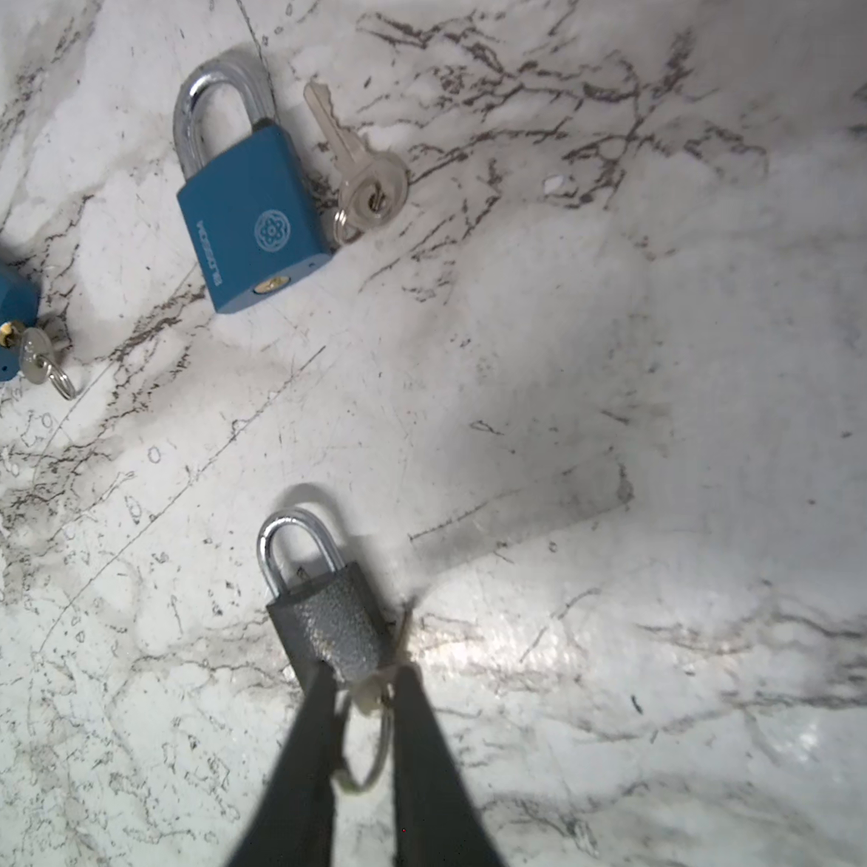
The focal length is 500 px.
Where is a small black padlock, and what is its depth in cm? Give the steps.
Location: (327, 620)
Edge pixels: (270, 619), (364, 575)
Size in pixels = √((364 - 270)² + (619 - 575)²) = 104 px
Actual size ≈ 3.1 cm
Depth = focal length · actual size / size in pixels = 500 · 3.1 / 104 = 14.9 cm
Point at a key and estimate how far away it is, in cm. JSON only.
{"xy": [17, 336], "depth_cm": 18.2}
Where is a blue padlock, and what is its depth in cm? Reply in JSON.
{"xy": [249, 211], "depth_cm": 13.1}
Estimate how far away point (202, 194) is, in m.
0.14
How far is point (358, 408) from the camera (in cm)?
14.2
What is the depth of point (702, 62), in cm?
10.4
